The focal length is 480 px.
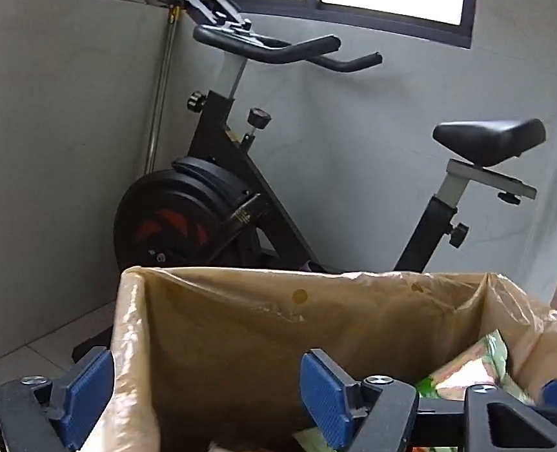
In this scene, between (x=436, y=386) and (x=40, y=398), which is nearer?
(x=40, y=398)

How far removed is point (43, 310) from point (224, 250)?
563mm

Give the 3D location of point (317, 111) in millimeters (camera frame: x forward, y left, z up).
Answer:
(1307, -111, 313)

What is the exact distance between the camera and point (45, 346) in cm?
126.5

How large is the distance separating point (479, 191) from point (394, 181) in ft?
0.749

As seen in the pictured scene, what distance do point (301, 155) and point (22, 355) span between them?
0.972m

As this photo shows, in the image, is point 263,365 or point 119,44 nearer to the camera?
point 263,365

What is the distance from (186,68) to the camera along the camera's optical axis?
1.415 m

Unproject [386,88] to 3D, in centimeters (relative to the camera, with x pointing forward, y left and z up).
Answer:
(120.5, -28.7, 35.7)

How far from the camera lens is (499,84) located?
3.509 ft

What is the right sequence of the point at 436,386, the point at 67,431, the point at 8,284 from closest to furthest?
1. the point at 67,431
2. the point at 436,386
3. the point at 8,284

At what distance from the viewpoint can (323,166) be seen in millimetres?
1330

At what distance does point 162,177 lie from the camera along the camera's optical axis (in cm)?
121.5

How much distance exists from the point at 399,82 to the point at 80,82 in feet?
2.729

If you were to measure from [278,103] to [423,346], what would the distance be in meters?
1.109

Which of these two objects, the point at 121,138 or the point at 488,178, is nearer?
the point at 488,178

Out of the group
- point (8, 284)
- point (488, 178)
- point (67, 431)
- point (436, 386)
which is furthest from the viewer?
point (8, 284)

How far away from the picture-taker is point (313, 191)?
4.463 feet

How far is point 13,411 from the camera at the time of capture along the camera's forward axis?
0.255ft

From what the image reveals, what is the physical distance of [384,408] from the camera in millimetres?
92

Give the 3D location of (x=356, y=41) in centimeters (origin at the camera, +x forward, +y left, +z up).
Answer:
(121.0, -21.7, 48.7)

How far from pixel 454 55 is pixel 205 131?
0.656 metres

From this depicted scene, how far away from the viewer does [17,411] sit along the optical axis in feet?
0.257
